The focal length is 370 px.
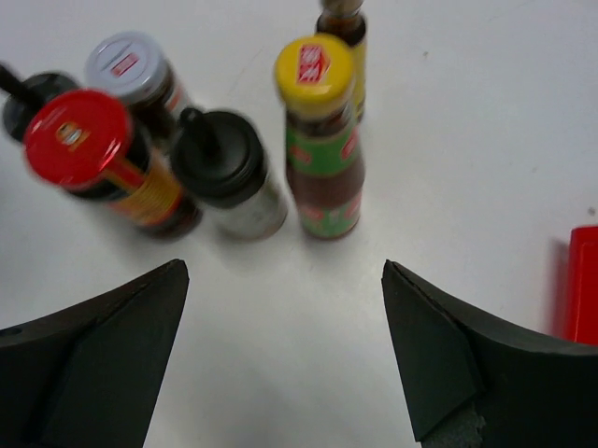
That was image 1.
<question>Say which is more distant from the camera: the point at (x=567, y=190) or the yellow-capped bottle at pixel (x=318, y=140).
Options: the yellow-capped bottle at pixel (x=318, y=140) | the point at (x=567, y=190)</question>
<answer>the point at (x=567, y=190)</answer>
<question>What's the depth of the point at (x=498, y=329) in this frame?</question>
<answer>3 in</answer>
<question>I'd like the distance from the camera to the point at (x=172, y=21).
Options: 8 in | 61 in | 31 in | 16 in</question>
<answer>16 in</answer>
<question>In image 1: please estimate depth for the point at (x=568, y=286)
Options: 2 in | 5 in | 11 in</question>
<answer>11 in</answer>
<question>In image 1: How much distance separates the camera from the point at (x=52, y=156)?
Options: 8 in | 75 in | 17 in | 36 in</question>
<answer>8 in</answer>
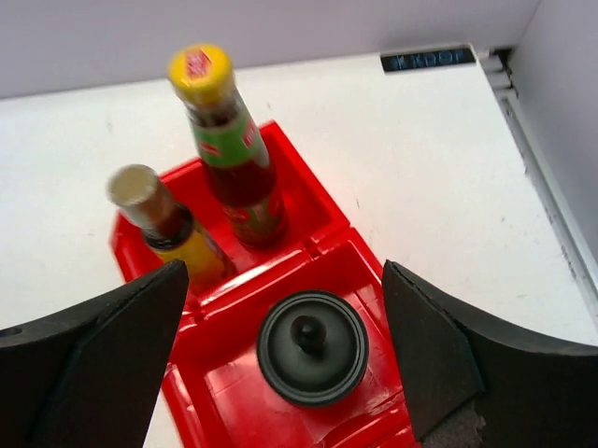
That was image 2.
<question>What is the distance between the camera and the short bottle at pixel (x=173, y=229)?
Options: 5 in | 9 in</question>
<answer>9 in</answer>
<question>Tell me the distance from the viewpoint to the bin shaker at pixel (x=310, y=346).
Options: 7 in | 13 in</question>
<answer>7 in</answer>
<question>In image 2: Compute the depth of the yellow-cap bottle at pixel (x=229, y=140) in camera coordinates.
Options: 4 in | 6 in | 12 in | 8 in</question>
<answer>8 in</answer>
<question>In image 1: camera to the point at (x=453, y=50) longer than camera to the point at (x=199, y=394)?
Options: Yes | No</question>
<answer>Yes</answer>
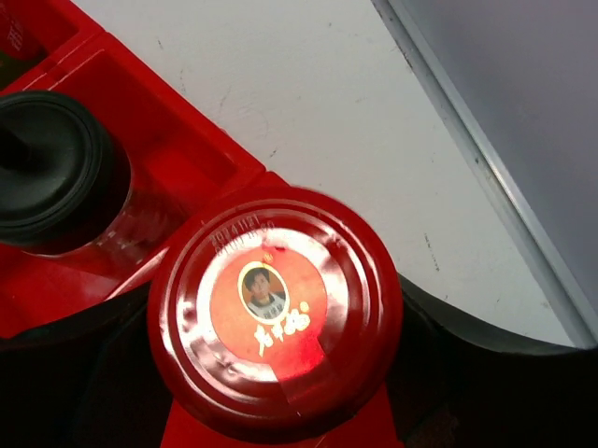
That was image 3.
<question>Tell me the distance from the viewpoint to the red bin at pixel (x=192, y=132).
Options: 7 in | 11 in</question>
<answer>7 in</answer>
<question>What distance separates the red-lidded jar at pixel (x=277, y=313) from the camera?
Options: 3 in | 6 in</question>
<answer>3 in</answer>
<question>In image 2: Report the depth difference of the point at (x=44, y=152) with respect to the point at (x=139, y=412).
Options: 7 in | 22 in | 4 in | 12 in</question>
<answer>12 in</answer>
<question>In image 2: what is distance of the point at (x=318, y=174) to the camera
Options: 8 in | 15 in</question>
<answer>15 in</answer>
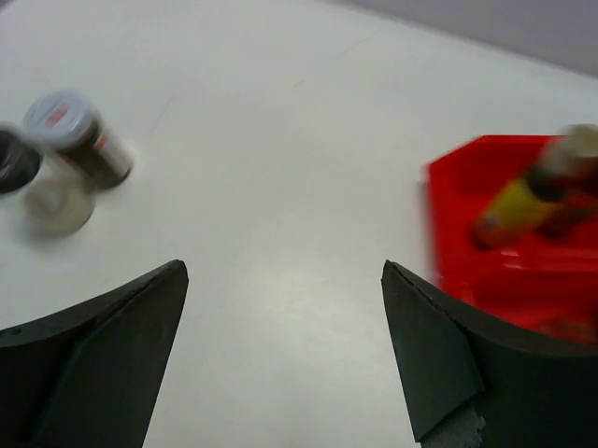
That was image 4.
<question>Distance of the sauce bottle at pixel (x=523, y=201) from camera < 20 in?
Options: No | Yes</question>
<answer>Yes</answer>
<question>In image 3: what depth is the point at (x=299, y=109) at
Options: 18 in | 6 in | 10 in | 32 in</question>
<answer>10 in</answer>
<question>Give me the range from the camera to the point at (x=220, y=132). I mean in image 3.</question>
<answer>7 in</answer>
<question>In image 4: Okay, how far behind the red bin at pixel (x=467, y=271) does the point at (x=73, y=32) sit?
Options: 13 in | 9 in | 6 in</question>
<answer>9 in</answer>
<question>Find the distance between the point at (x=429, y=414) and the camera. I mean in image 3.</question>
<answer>3 in</answer>
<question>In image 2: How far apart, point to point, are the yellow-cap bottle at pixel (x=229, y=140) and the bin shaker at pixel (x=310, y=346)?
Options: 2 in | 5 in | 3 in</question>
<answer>5 in</answer>
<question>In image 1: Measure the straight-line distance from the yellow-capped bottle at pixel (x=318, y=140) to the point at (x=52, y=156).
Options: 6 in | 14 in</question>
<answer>6 in</answer>
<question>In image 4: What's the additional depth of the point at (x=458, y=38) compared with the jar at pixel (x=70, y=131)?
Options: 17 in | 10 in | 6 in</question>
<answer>6 in</answer>
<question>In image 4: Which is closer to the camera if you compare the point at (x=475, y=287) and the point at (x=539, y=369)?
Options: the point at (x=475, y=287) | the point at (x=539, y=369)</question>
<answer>the point at (x=539, y=369)</answer>
